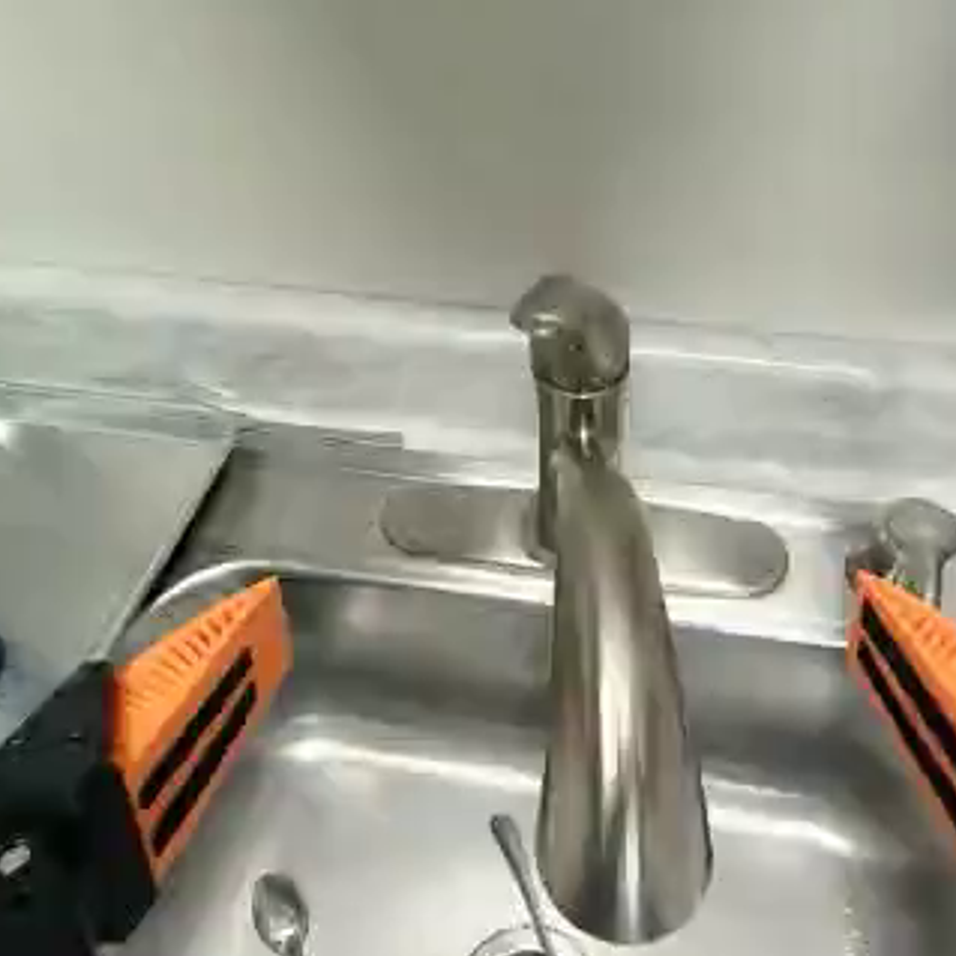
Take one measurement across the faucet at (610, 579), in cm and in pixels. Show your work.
Physical span ≈ 23.5 cm
Endpoints: (598, 292), (627, 942)
Apparent span = √((627 - 598)² + (942 - 292)²) = 651 px
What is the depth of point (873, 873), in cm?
50.6
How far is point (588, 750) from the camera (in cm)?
19.9
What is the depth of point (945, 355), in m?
0.44
